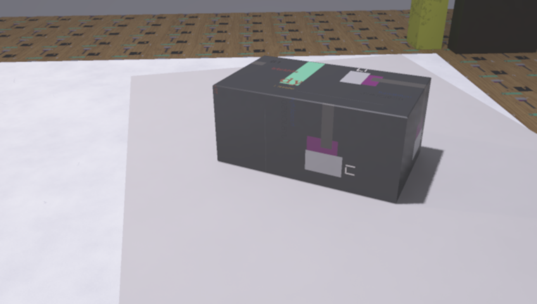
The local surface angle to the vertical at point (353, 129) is 0 deg.
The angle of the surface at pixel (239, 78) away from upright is 90 deg.
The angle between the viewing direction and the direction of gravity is 62 deg.
